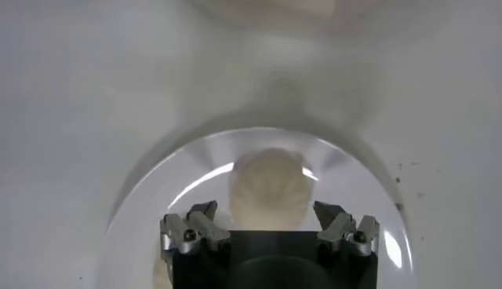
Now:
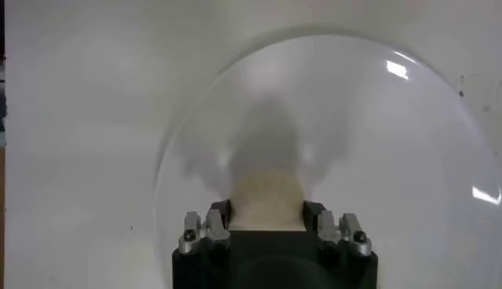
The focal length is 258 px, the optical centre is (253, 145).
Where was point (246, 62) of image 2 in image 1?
[193, 141]
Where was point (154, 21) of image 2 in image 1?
[116, 89]
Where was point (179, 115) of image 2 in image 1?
[131, 179]
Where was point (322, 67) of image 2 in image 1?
[265, 150]
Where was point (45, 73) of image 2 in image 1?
[11, 130]
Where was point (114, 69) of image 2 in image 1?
[75, 131]
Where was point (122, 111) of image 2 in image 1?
[80, 171]
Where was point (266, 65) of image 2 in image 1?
[212, 145]
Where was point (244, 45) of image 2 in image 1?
[197, 118]
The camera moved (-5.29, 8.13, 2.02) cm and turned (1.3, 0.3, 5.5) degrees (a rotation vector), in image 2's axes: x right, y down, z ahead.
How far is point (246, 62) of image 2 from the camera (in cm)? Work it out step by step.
Match in image 1: (193, 141)
Lens distortion: small
Without the rotation = (193, 141) rotated by (-1.3, -0.3, -5.5) degrees = (192, 153)
Shift in y = 153 - 62 = 91 px
Pixels from centre = 153 - 145 = 8 px
Depth = (focal length · move down - pixels from centre · move ahead) / shift = (258 · 8.13 - 8 · 2.02) / 91 = (2097.54 - 16.16) / 91 = 2081.38 / 91 = 22.9 cm
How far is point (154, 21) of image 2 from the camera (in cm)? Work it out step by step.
Match in image 1: (116, 89)
Lens distortion: small
Without the rotation = (116, 89) rotated by (-1.3, -0.3, -5.5) degrees = (110, 108)
Shift in y = 108 - 21 = 87 px
Pixels from centre = 108 - 145 = -37 px
Depth = (focal length · move down - pixels from centre · move ahead) / shift = (258 · 8.13 - (-37) · 2.02) / 87 = (2097.54 - (-74.74)) / 87 = 2172.28 / 87 = 25.0 cm
